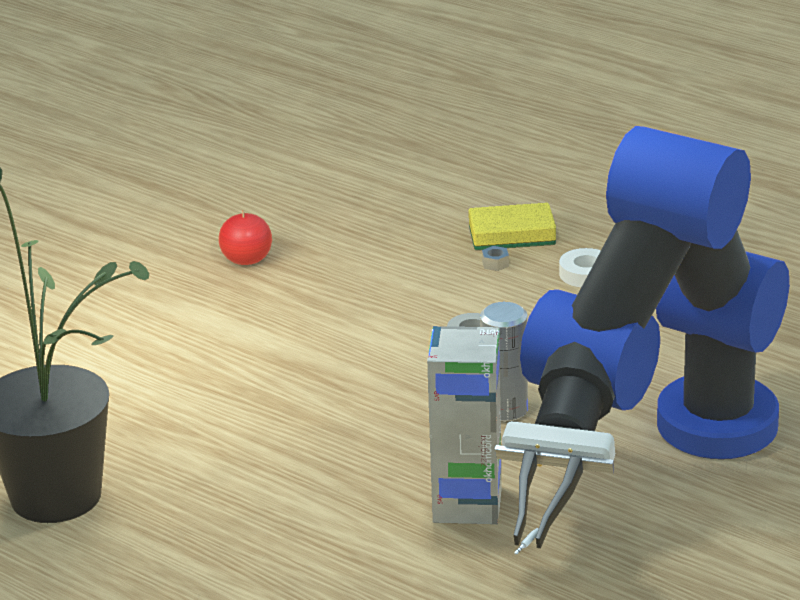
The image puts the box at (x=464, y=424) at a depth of two hundred forty-five centimetres.
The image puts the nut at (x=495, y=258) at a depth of two hundred ninety-seven centimetres.
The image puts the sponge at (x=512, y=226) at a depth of three hundred two centimetres.
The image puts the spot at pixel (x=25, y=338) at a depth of two hundred eighty-seven centimetres.
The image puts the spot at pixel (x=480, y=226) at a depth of three hundred two centimetres.
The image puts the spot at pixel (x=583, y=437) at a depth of two hundred thirty-five centimetres.
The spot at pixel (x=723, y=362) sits two hundred fifty-six centimetres from the camera.
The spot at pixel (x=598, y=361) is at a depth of two hundred forty-one centimetres.
